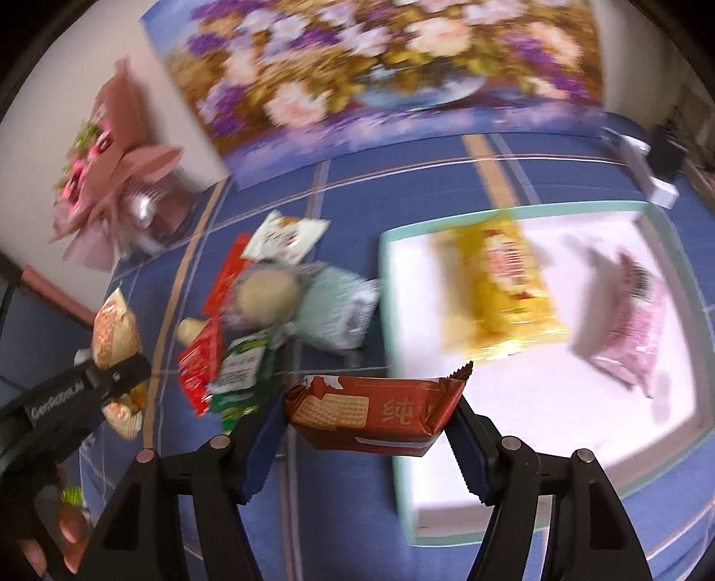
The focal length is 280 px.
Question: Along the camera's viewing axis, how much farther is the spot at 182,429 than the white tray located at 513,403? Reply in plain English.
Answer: Relative to the camera, the spot at 182,429 is deeper than the white tray located at 513,403 by 0.077 m.

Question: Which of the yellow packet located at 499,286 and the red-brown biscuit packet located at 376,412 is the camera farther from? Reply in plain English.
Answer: Comparing the red-brown biscuit packet located at 376,412 and the yellow packet located at 499,286, the more distant object is the yellow packet.

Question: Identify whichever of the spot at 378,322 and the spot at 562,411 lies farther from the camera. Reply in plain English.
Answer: Between the spot at 378,322 and the spot at 562,411, the more distant from the lens is the spot at 378,322.

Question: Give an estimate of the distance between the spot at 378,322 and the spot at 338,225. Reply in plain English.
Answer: Between the spot at 378,322 and the spot at 338,225, the distance is 0.122 m.

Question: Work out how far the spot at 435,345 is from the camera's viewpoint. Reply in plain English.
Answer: From the lens, the spot at 435,345 is about 0.195 m away.

